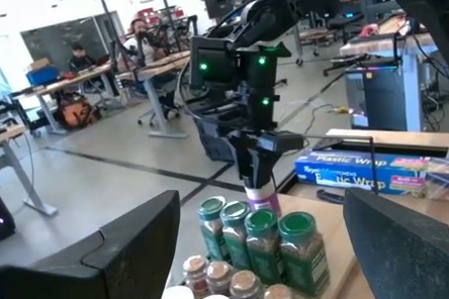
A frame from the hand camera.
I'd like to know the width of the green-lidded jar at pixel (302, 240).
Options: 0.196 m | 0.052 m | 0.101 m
0.052 m
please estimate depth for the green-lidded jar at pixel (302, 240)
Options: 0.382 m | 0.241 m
0.382 m
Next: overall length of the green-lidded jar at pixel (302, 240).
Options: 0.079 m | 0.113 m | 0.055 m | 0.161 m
0.113 m
